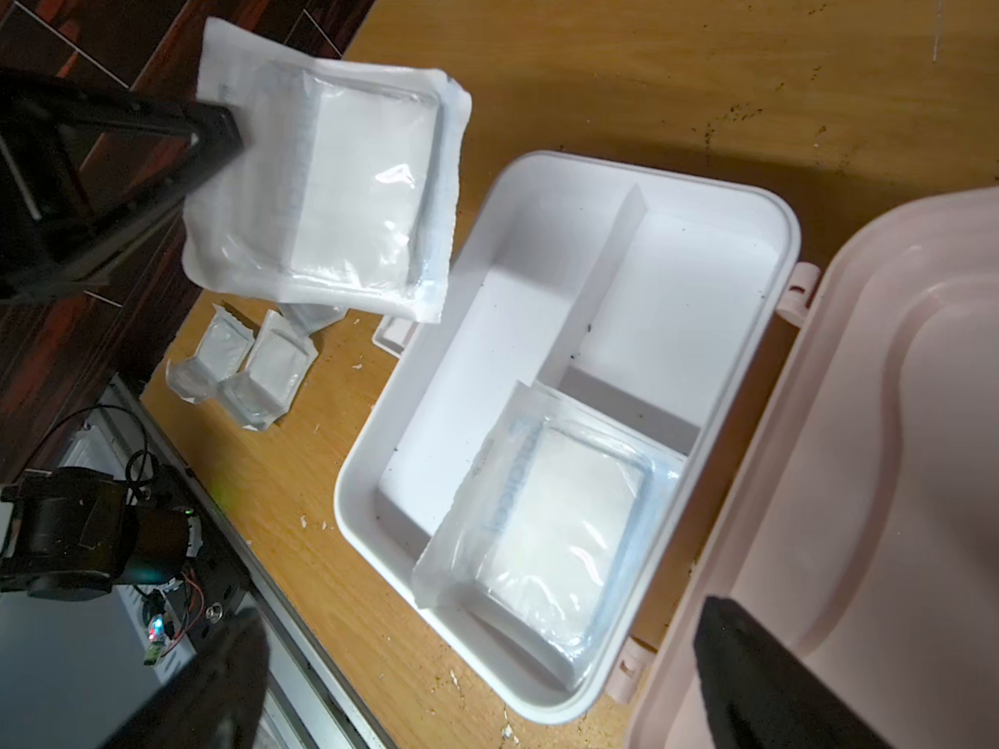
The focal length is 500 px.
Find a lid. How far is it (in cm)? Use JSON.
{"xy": [948, 539], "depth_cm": 14.5}
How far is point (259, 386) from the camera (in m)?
0.526
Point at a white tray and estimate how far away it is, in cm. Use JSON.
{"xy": [618, 274], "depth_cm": 24.9}
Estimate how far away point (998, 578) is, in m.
0.134
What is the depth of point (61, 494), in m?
0.396
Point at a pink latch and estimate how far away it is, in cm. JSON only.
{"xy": [793, 305], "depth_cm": 19.0}
